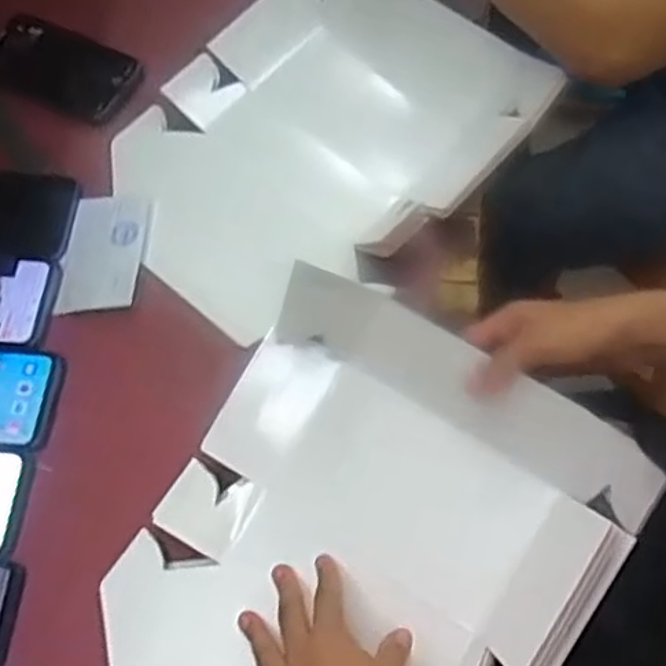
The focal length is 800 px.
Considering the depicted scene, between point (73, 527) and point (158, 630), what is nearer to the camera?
point (158, 630)

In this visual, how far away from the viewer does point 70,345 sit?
659 mm

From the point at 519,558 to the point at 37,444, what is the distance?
36.5 cm

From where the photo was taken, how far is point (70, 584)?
58.9 cm

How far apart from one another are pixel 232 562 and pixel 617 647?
0.860 feet

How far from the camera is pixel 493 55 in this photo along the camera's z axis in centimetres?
69.8

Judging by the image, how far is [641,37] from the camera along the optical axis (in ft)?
1.93

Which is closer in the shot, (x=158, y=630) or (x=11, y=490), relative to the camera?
(x=158, y=630)

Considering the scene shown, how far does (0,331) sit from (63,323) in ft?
0.17

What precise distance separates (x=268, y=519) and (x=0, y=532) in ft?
0.64

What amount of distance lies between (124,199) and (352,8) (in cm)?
26.7

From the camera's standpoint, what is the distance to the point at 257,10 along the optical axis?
765 mm

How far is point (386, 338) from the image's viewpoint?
0.55 meters

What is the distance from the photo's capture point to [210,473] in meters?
0.58

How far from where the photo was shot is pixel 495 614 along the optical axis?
0.53 metres

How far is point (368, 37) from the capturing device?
2.427 ft

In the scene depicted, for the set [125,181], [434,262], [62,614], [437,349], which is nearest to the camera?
[437,349]

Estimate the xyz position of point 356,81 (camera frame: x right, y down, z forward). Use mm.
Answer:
(24, -228, 744)

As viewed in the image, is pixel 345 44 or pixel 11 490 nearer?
pixel 11 490

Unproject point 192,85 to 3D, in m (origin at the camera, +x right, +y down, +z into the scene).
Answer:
(-0.121, -0.220, 0.749)

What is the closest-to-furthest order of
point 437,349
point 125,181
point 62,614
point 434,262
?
point 437,349, point 62,614, point 434,262, point 125,181

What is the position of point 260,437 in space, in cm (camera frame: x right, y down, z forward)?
(-5.0, 7.5, 58.3)

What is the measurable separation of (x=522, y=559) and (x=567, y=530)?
38mm
